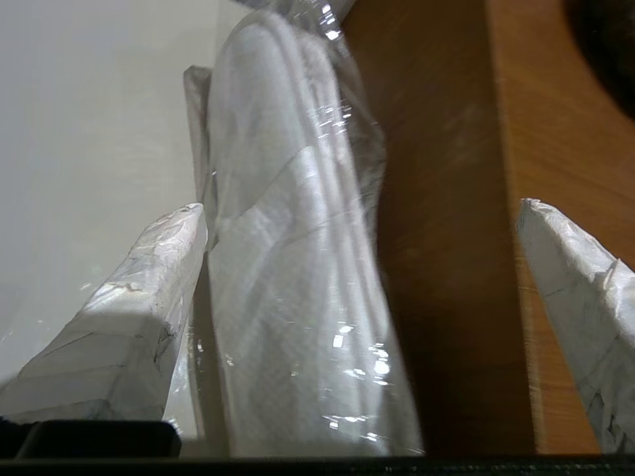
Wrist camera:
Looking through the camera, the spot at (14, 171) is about 233 millimetres away.
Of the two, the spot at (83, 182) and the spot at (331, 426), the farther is the spot at (83, 182).
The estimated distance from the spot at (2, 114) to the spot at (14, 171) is 36 millimetres.
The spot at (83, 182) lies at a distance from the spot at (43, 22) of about 111 millimetres.
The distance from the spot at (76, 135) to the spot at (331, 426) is 219 millimetres.
